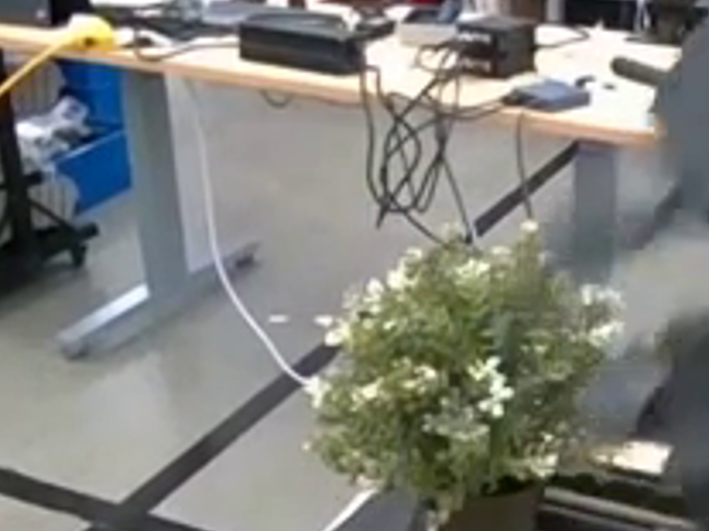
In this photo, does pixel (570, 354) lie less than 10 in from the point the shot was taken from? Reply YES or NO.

NO

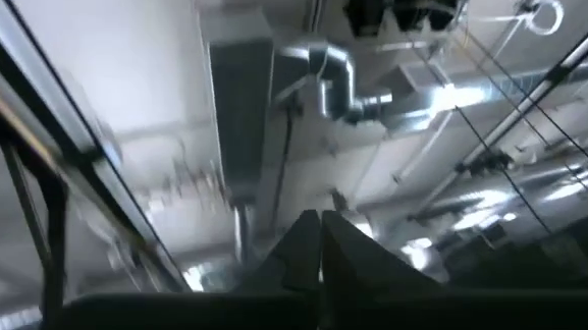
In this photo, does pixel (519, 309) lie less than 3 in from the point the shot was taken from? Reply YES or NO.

YES

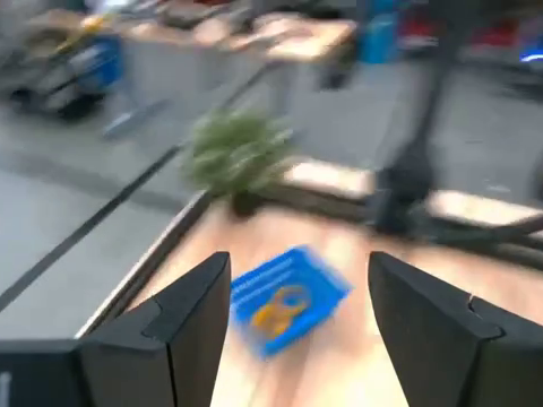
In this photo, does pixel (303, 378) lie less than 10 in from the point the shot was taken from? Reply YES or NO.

NO

